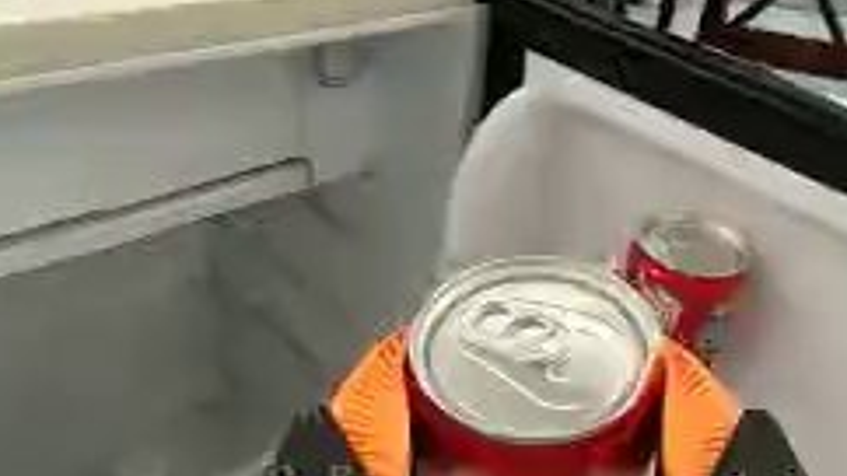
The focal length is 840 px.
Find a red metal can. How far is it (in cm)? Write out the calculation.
Position in the image: (691, 260)
Edges: (629, 251), (734, 298)
Size in the image = sqrt((734 - 629)^2 + (298 - 251)^2) = 115 px
Real size: about 5.2 cm
Depth = focal length * real size / size in the image = 840 * 5.2 / 115 = 38.0 cm
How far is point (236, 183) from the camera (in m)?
0.526
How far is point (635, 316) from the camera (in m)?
0.188
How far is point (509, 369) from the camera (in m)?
0.177
